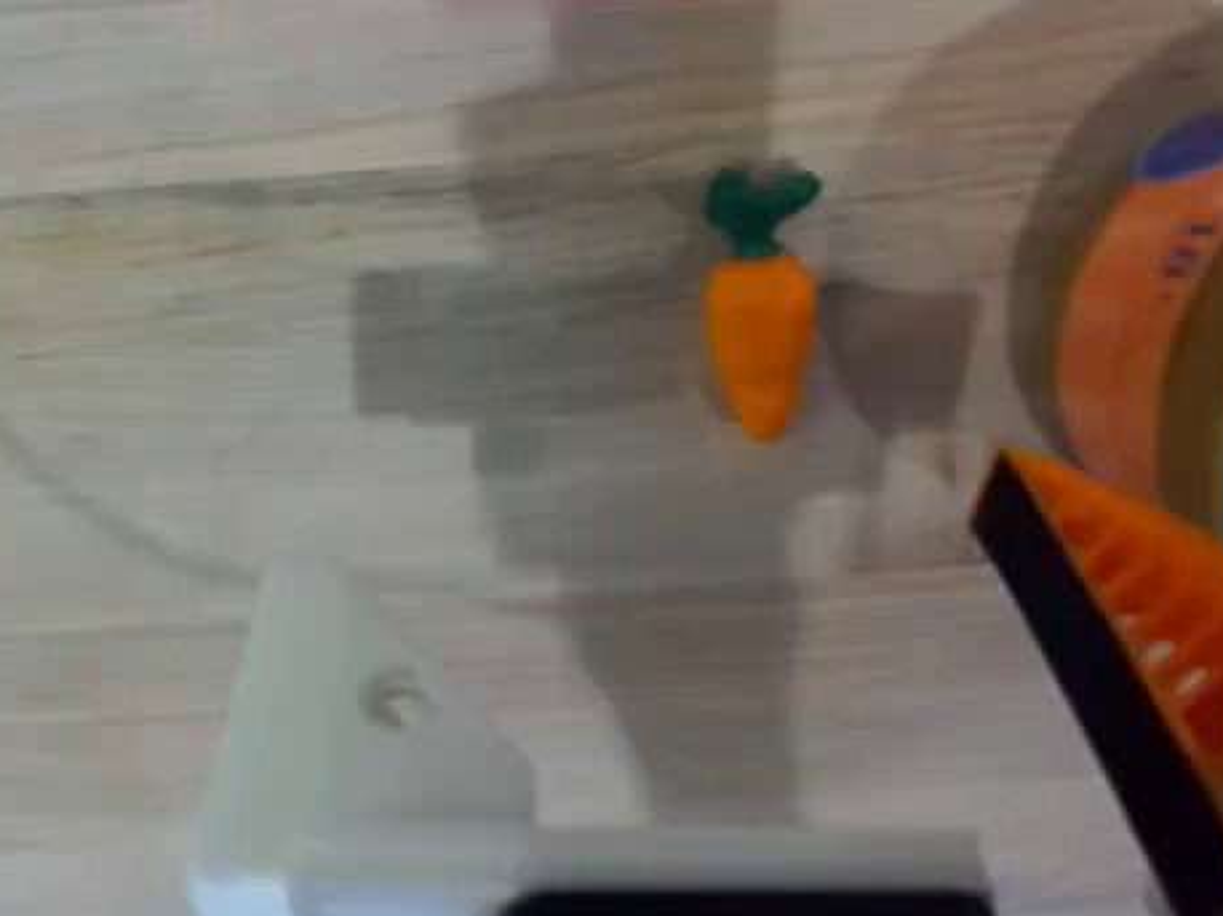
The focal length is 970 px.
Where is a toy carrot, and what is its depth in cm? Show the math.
Location: (762, 289)
Edges: (762, 182), (762, 439)
Span in the image = 439 - 182 = 257 px
Physical span: about 7.0 cm
Distance = focal length * physical span / span in the image = 970 * 7.0 / 257 = 26.4 cm
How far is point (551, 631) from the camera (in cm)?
31.8
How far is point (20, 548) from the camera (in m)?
0.307
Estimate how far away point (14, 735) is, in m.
0.325
